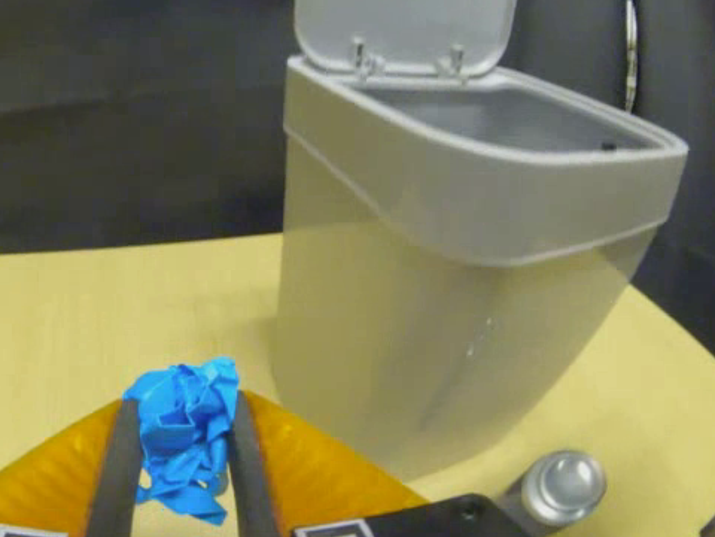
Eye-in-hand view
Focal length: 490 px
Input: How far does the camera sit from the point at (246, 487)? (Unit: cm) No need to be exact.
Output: 9 cm
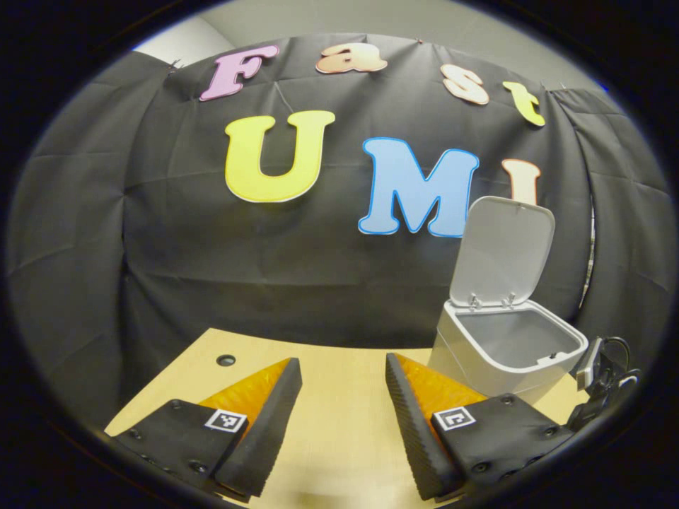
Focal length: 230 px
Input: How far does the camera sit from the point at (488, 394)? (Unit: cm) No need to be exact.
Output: 19 cm
